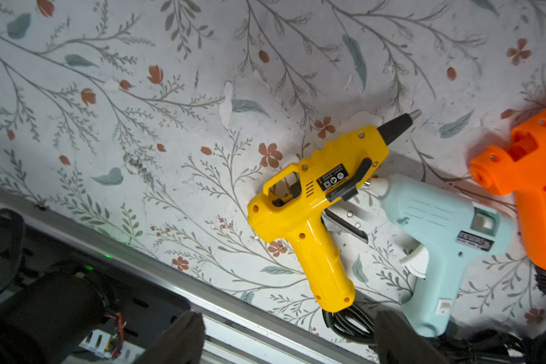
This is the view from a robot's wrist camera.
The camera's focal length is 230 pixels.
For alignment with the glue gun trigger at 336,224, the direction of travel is right.
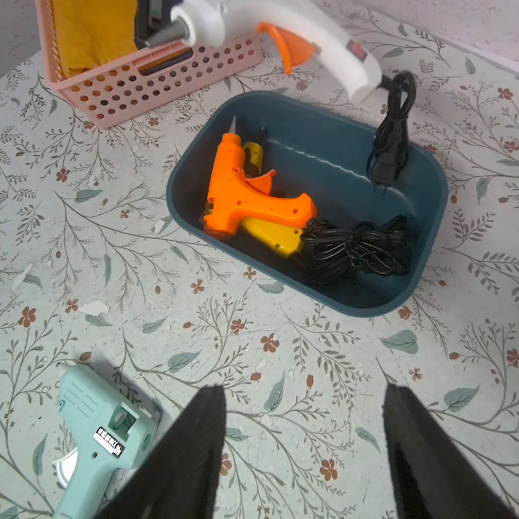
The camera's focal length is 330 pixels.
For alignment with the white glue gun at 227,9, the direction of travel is left.
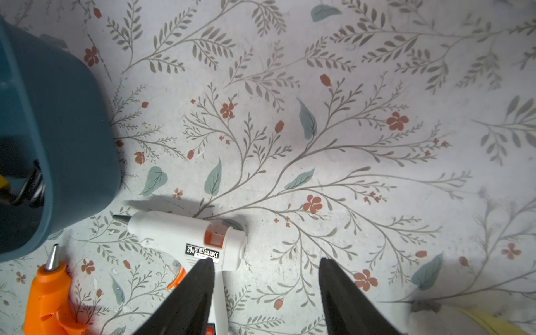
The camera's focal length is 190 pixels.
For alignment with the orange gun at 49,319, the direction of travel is left.
